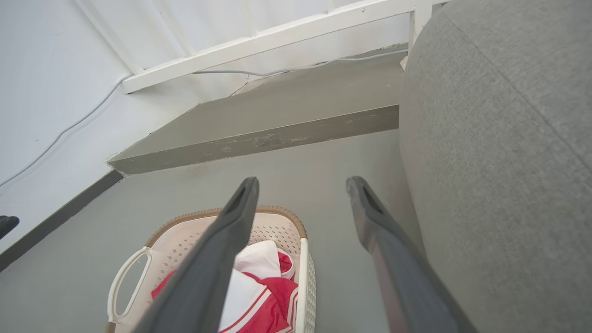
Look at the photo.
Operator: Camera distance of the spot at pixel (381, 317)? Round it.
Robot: 0.34 m.
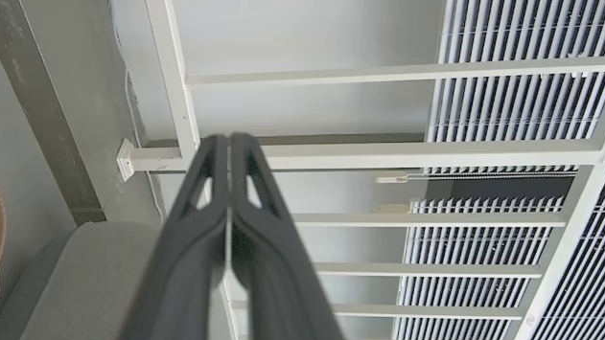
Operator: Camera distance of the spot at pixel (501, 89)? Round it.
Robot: 0.98 m.
